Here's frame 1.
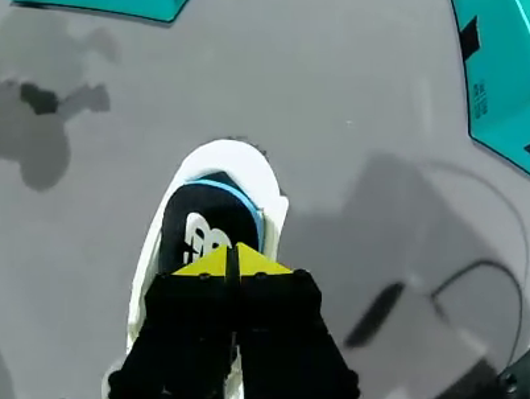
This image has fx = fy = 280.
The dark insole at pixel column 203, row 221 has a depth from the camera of 0.147 m.
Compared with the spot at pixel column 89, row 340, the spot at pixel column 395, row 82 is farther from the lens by 0.063 m.
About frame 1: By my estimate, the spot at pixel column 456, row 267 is 0.261 m from the camera.
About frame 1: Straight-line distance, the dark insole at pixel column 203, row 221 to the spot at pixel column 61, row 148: 0.211 m.
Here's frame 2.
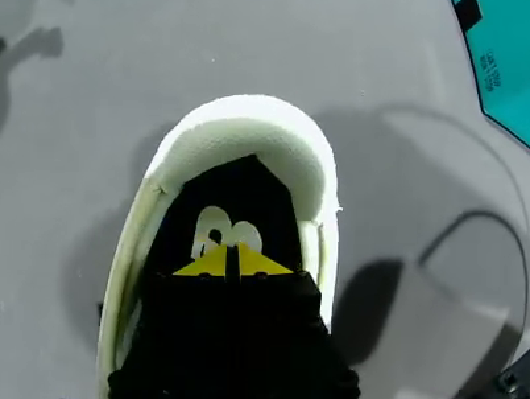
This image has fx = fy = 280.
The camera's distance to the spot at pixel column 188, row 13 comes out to 0.183 m.
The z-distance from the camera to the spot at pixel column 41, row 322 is 0.136 m.
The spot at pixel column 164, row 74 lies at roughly 0.173 m from the camera.
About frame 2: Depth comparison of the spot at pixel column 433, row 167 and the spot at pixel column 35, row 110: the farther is the spot at pixel column 433, row 167.
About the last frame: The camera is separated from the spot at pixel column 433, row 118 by 0.221 m.
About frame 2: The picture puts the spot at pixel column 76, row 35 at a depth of 0.160 m.
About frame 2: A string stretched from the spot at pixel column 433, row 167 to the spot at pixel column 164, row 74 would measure 0.232 m.
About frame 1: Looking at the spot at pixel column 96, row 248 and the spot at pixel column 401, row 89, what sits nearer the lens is the spot at pixel column 96, row 248.
